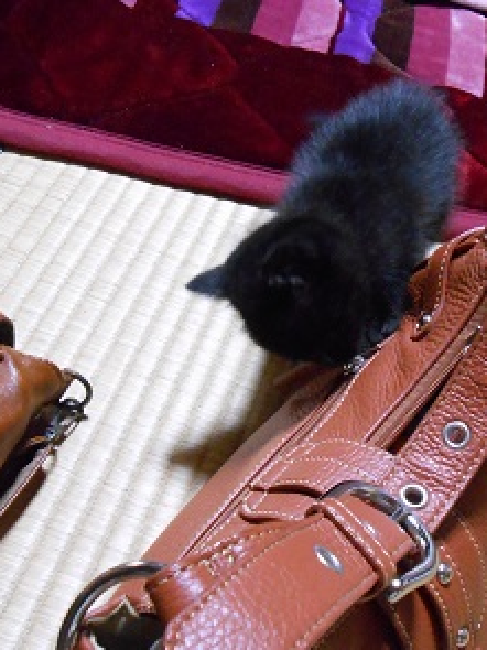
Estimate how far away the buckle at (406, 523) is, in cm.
25.2
